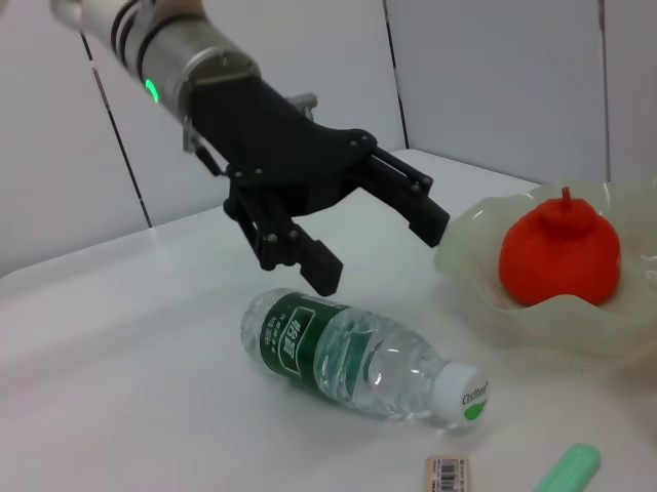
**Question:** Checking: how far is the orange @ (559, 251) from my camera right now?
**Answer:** 43.5 centimeters

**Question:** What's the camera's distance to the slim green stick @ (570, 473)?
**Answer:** 30.6 centimeters

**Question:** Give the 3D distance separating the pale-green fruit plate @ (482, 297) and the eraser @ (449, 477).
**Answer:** 11.4 centimeters

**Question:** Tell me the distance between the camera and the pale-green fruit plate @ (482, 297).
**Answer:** 38.3 centimeters

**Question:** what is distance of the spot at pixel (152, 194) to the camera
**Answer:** 82.1 centimeters

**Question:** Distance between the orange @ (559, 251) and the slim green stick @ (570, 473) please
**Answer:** 17.3 centimeters

